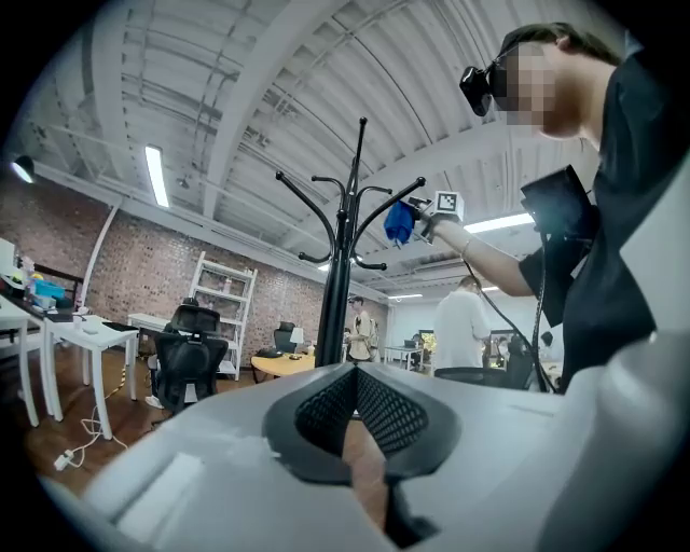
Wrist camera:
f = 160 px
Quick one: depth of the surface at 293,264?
around 3.9 m

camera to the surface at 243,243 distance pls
around 3.1 m

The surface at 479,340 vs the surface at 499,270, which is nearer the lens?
the surface at 499,270

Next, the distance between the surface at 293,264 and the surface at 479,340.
around 3.8 m

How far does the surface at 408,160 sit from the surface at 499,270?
around 1.7 m

